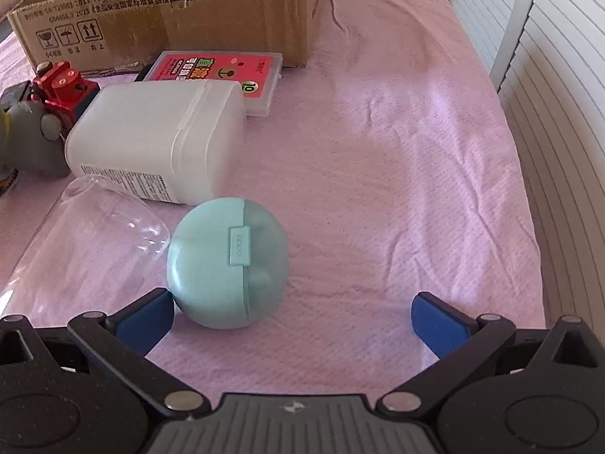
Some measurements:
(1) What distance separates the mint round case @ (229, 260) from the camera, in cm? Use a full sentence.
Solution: From where the picture was taken, the mint round case @ (229, 260) is about 14.0 centimeters away.
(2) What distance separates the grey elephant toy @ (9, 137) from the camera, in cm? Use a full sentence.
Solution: From where the picture was taken, the grey elephant toy @ (9, 137) is about 16.3 centimeters away.
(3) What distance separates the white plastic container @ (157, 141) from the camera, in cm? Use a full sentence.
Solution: From where the picture was taken, the white plastic container @ (157, 141) is about 15.8 centimeters away.
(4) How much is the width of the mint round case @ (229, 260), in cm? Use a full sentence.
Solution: The mint round case @ (229, 260) is roughly 4.9 centimeters across.
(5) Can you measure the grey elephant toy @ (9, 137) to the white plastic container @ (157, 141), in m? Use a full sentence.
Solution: Measured point to point, the grey elephant toy @ (9, 137) and the white plastic container @ (157, 141) are 0.103 meters apart.
